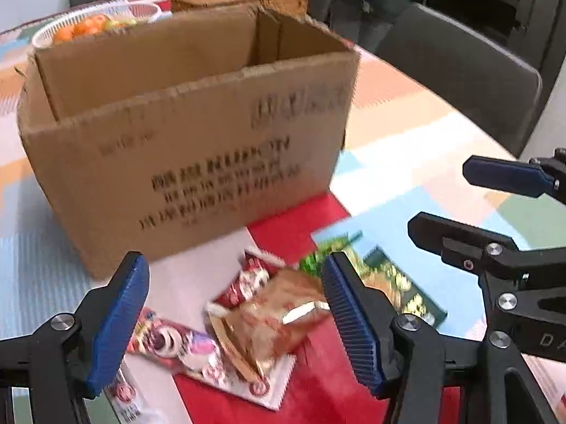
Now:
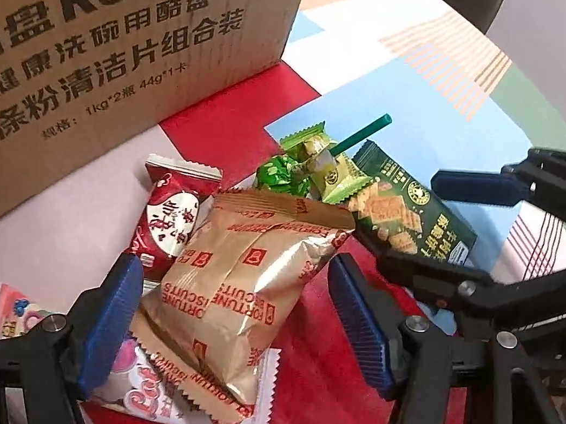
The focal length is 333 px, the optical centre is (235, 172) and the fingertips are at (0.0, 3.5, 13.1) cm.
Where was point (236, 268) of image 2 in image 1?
[278, 308]
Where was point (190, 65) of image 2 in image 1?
[267, 195]
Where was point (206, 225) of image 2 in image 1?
[268, 284]
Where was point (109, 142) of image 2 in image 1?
[216, 233]
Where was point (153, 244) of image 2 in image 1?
[239, 292]
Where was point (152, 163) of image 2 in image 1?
[248, 251]
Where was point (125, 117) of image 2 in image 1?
[228, 221]
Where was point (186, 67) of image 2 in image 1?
[265, 196]
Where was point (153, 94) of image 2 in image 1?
[245, 210]
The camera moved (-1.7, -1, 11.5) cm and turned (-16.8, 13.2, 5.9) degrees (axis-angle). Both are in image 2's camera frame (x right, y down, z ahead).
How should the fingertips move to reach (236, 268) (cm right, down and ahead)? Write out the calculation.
Match in image 1: (278, 308)
Lens distortion: too large to triangulate
Depth by eye: about 10.0 cm
Right of the camera = (x - centre x) * depth / focal length = (236 - 235) * 10.0 / 333 = 0.0 cm
Down from the camera = (y - centre y) * depth / focal length = (268 - 172) * 10.0 / 333 = 2.9 cm
Offset = (right, down, depth) - fingertips = (0.0, 2.9, 10.0) - (0.0, 3.5, 13.1) = (0.0, -0.6, -3.1) cm
If I closed now, would that point be between the fingertips? maybe
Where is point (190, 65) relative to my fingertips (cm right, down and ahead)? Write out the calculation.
Match in image 1: (267, 195)
Lens distortion: too large to triangulate
Depth by eye: about 15.0 cm
Right of the camera: about -2.1 cm
Down from the camera: about -5.1 cm
Offset = (right, down, depth) - fingertips = (-2.1, -5.1, 15.0) - (0.0, 3.5, 13.1) = (-2.1, -8.6, 1.9) cm
If I closed now, would that point be between the fingertips? no
